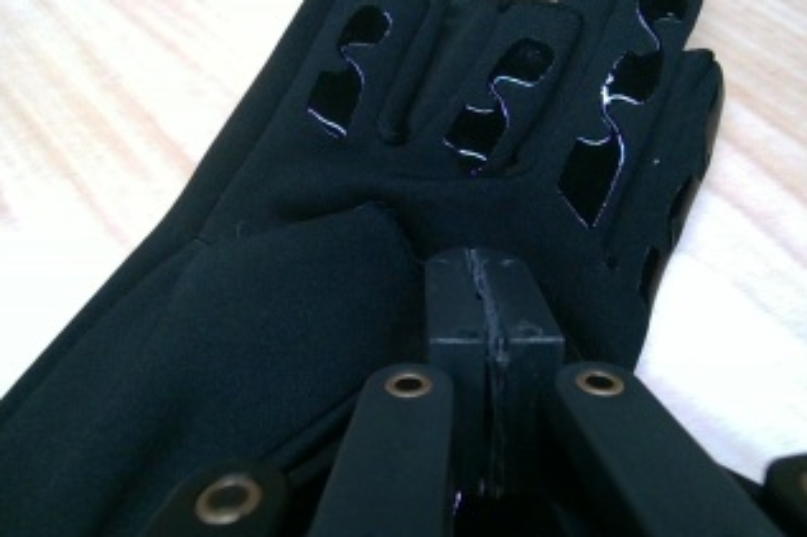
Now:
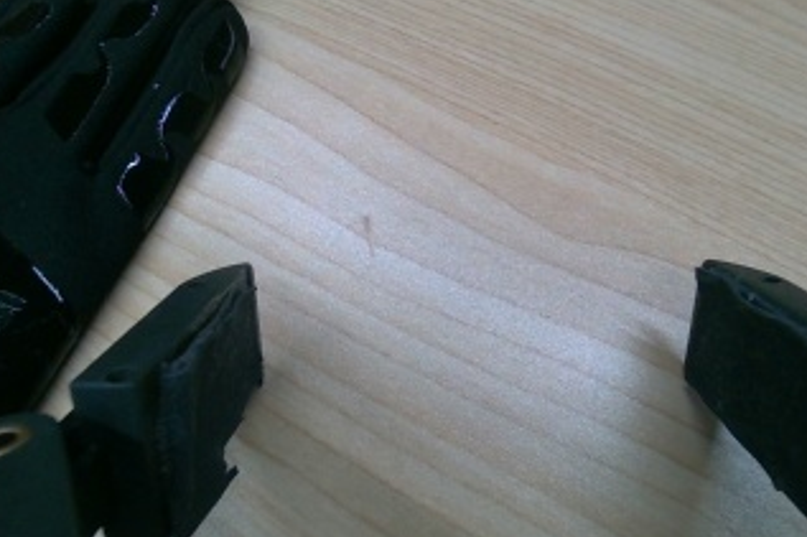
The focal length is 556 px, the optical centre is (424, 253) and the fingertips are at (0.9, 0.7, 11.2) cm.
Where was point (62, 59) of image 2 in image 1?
[556, 116]
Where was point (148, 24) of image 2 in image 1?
[660, 84]
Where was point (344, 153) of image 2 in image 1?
out of view
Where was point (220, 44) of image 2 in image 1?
[708, 113]
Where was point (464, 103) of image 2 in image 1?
out of view
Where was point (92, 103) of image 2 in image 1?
[611, 180]
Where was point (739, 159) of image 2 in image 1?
out of view
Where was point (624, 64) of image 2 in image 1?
out of view
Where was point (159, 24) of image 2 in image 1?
[666, 85]
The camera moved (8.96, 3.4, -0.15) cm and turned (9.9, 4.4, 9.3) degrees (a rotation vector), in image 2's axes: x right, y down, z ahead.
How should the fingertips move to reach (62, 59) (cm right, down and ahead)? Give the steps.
In image 1: (556, 116)
Lens distortion: small
Corrected for the turn = (556, 116) rotated by (-9.9, -4.4, -9.3) degrees = (493, 200)
Disparity in x = 493 - 62 = 431 px
Pixels from centre = 493 - 424 = 69 px
Depth = (focal length * move right - pixels from centre * move ahead) / disparity = (556 * 8.96 - 69 * (-0.15)) / 431 = (4981.76 - (-10.35)) / 431 = 4992.11 / 431 = 11.6 cm
Right of the camera = (x - centre x) * depth / focal length = (62 - 424) * 11.6 / 556 = -7.6 cm
Down from the camera = (y - centre y) * depth / focal length = (59 - 253) * 11.6 / 556 = -4.0 cm
Offset = (right, down, depth) - fingertips = (-7.6, -4.0, 11.6) - (0.9, 0.7, 11.2) = (-8.5, -4.7, 0.4) cm
Between the fingers? no
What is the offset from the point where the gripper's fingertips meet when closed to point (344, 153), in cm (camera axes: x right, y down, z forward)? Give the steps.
In image 1: out of view, so can't triangulate
Depth by eye: about 12.7 cm
Right of the camera = (x - centre x) * depth / focal length = (344 - 424) * 12.7 / 556 = -1.8 cm
Down from the camera = (y - centre y) * depth / focal length = (153 - 253) * 12.7 / 556 = -2.3 cm
Offset = (right, down, depth) - fingertips = (-1.8, -2.3, 12.7) - (0.9, 0.7, 11.2) = (-2.7, -3.0, 1.5) cm
Between the fingers? no
